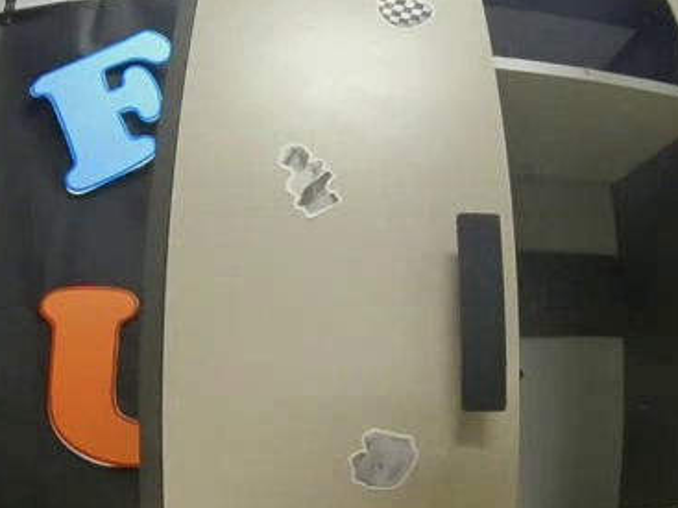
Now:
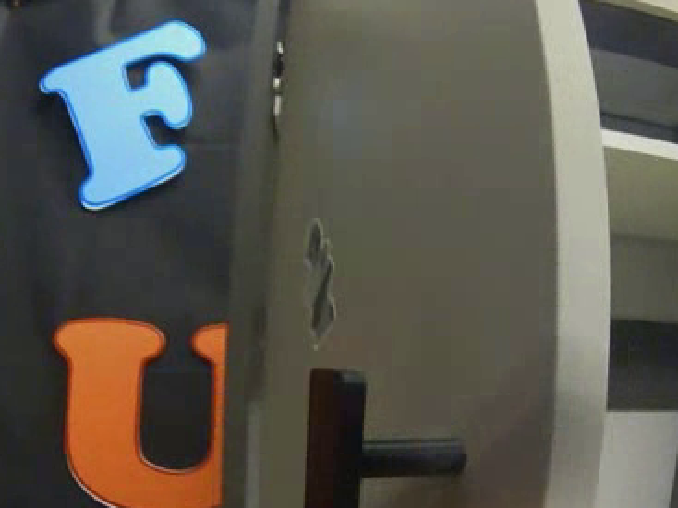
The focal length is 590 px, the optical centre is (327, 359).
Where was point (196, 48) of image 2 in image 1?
[165, 53]
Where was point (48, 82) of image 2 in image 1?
[37, 87]
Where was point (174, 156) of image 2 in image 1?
[147, 145]
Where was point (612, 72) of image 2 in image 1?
[504, 32]
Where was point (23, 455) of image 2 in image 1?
[10, 413]
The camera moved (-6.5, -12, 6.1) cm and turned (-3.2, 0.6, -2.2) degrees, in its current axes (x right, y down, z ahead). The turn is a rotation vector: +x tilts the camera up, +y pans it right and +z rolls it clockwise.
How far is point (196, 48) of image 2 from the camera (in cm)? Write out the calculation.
Same point in image 1: (165, 53)
Lens distortion: too large to triangulate
Estimated depth: about 76.7 cm
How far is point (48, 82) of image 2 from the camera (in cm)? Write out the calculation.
Same point in image 1: (37, 87)
Lens distortion: too large to triangulate
Estimated depth: about 72.8 cm
